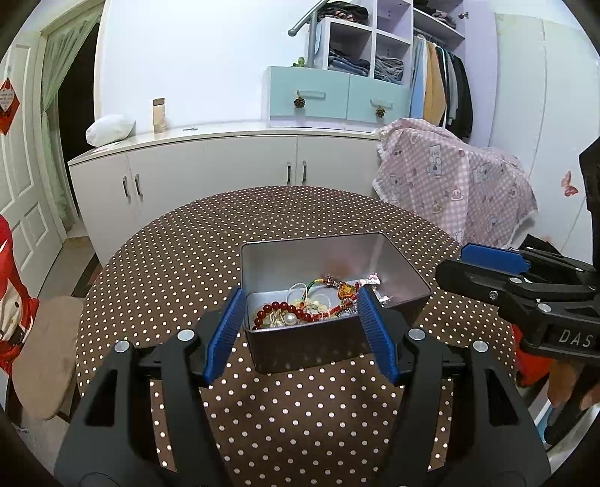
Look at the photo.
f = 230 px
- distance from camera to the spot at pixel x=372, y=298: 0.103 meters
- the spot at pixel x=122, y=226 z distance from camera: 0.894 meters
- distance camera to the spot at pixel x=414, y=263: 0.293 meters
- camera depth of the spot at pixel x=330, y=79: 0.890 meters
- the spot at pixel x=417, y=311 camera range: 0.162 meters
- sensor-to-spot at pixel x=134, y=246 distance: 0.283 meters
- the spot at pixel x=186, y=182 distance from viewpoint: 0.888 meters
